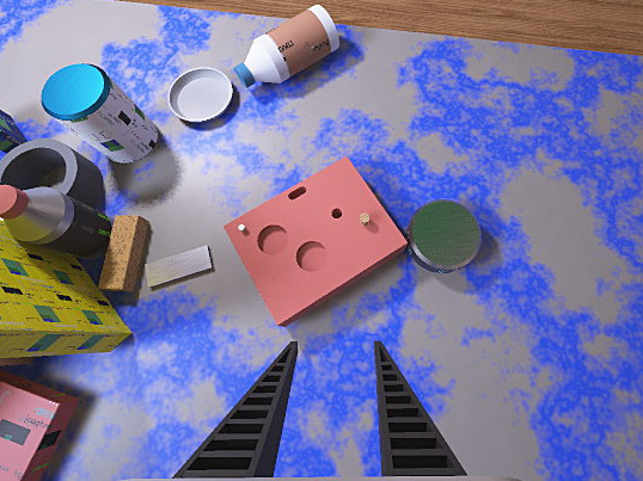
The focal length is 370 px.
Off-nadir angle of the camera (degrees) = 16
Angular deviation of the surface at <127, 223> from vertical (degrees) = 90
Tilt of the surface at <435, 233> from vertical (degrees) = 90
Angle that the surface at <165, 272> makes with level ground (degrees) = 0
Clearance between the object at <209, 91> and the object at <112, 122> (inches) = 1
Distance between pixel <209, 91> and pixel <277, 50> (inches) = 5
